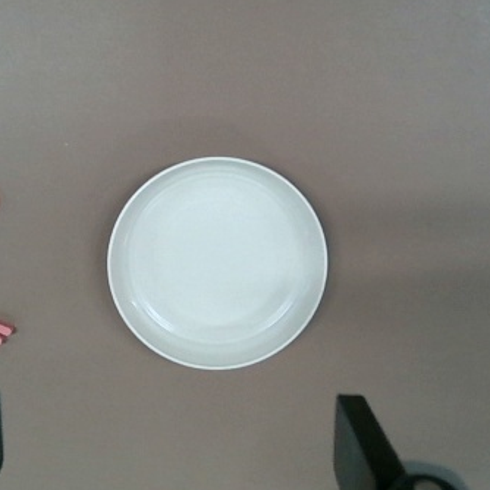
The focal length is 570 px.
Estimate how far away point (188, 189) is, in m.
0.52
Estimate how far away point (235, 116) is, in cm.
51.4
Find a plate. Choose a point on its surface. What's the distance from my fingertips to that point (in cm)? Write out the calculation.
Where the fingertips would meet: pixel (173, 407), depth ~ 16.4 cm
Plate: pixel (217, 248), depth ~ 52.8 cm
Forward = object depth - fingertip depth = 52.8 - 16.4 = 36.4 cm
Right of the fingertips ~ 1.8 cm
Down from the fingertips ~ -1.5 cm
Distance = sqrt(forward**2 + right**2 + down**2) = sqrt(36.4**2 + 1.8**2 + (-1.5)**2) = 36.5 cm
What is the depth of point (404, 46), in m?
0.51
